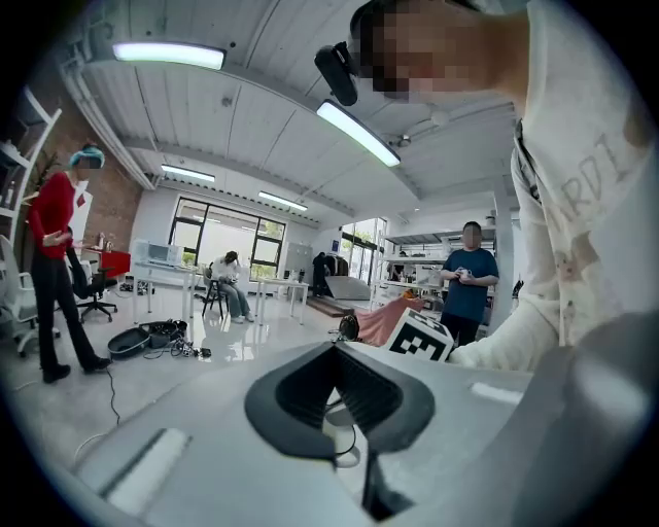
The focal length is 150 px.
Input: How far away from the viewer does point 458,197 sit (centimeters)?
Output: Roughly 215.2 cm
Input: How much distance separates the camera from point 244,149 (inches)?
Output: Roughly 83.0 in
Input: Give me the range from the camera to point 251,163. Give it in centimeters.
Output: Roughly 249.0 cm
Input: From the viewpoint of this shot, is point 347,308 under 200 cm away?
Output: No
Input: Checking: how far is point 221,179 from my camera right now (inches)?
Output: Roughly 120.9 in
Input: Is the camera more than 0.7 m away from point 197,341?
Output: Yes
